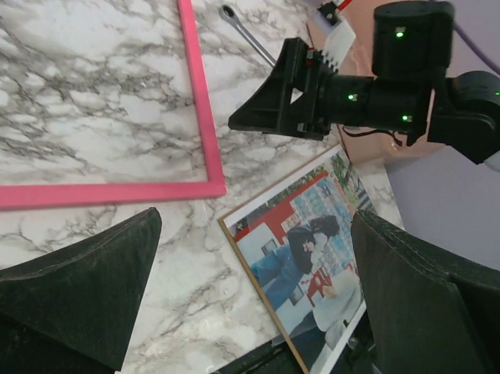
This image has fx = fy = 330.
Q: What's the approach distance from the fingertips to the pink bar seen at column 15, row 197? Roughly is fine.
A: That'd be 11cm.
Q: Quick one: lateral offset from the jaws to the pink bar seen at column 15, row 197? Roughly is fine.
A: 24cm to the left to line up with the pink bar seen at column 15, row 197.
